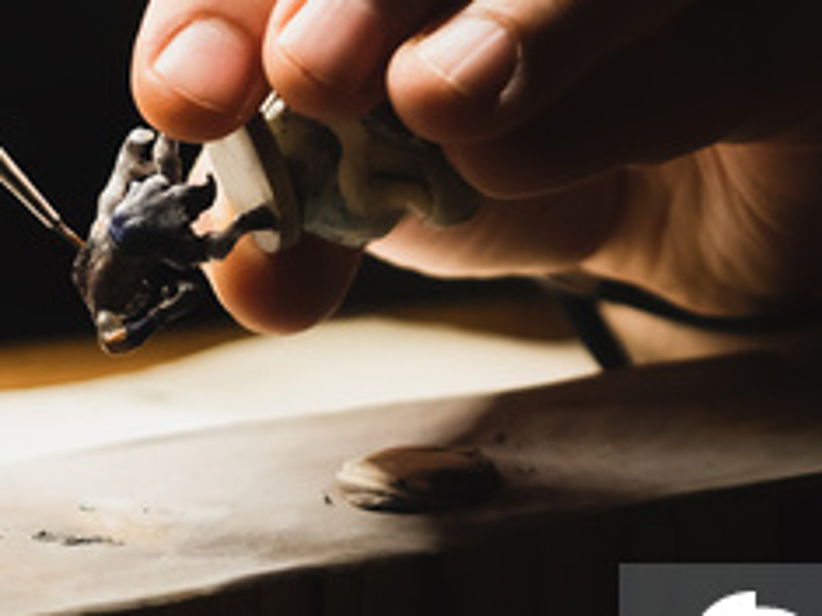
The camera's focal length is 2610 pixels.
distance camera to the miniature figurine at (246,204)	30.4 cm.
